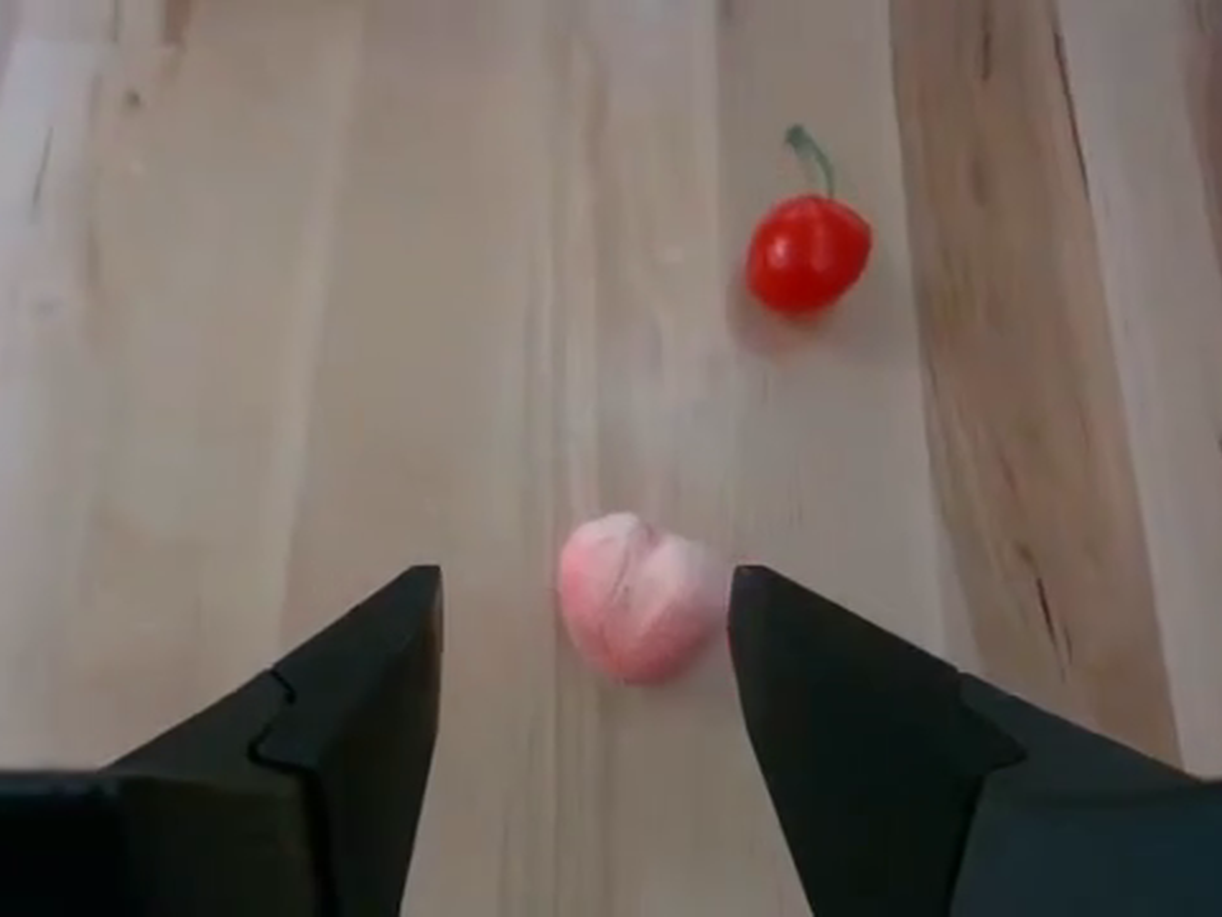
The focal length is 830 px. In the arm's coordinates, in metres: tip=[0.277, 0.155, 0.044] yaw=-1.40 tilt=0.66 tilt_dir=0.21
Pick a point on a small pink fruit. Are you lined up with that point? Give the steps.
Small pink fruit: at (637, 599)
Going straight down, the gripper lands at: (592, 640)
Error right in the image: about 0.008 m
Error up in the image: about 0.006 m
Image right, in the arm's axes = (cos(yaw), sin(yaw)) = (cos(-1.40), sin(-1.40)) = (0.170, -0.985)
Image up, in the arm's axes = (-sin(yaw), cos(yaw)) = (0.985, 0.170)
Move = error right * image right + error up * image up = 0.008 * (0.170, -0.985) + 0.006 * (0.985, 0.170) = (0.007, -0.007) m
Goal = tip + move = (0.277, 0.155) + (0.007, -0.007) = (0.284, 0.148) m
Length of the move = sqrt(0.007^2 + (-0.007)^2) = 0.010 m
Lined up (within 0.02 m)? 0.010 < 0.02, so yes
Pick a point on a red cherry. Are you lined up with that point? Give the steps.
Red cherry: at (805, 250)
Going straight down, the gripper lands at: (592, 640)
Error right in the image: about 0.046 m
Error up in the image: about 0.078 m
Image right, in the arm's axes = (cos(yaw), sin(yaw)) = (cos(-1.40), sin(-1.40)) = (0.170, -0.985)
Image up, in the arm's axes = (-sin(yaw), cos(yaw)) = (0.985, 0.170)
Move = error right * image right + error up * image up = 0.046 * (0.170, -0.985) + 0.078 * (0.985, 0.170) = (0.085, -0.032) m
Goal = tip + move = (0.277, 0.155) + (0.085, -0.032) = (0.362, 0.123) m
Length of the move = sqrt(0.085^2 + (-0.032)^2) = 0.091 m
Lined up (within 0.02 m)? 0.091 >= 0.02, so no
